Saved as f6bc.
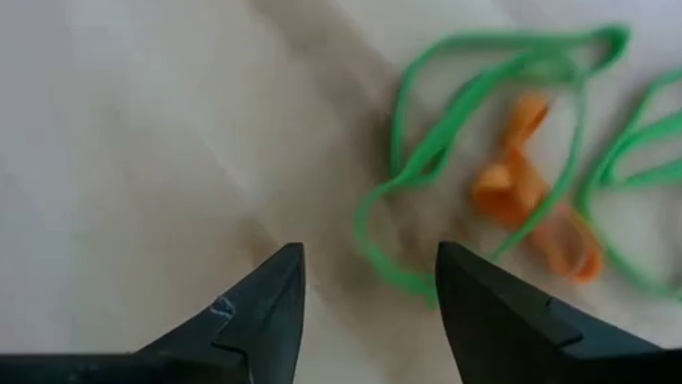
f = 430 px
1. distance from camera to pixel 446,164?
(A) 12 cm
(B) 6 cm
A
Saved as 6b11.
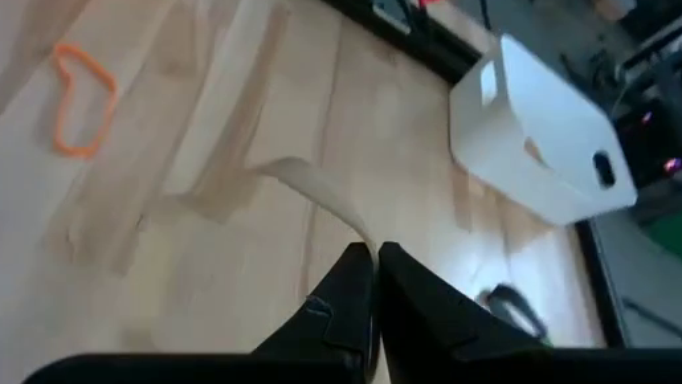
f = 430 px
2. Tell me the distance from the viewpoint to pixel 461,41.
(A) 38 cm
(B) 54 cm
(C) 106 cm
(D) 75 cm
B
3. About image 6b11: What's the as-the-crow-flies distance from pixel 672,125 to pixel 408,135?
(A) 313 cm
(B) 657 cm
A
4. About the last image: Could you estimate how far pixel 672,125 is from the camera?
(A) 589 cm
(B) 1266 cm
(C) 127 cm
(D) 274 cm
D
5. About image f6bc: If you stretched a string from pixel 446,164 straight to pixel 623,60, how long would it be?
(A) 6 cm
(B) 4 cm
A
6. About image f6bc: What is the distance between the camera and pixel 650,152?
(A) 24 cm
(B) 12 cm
B
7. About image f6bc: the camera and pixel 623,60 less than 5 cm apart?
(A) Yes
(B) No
B
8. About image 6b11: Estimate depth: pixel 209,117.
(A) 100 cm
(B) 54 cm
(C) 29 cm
C
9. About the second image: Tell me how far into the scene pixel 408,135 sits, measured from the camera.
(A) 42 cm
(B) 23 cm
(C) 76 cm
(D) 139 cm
A
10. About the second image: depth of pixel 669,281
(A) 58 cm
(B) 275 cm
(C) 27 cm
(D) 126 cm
B
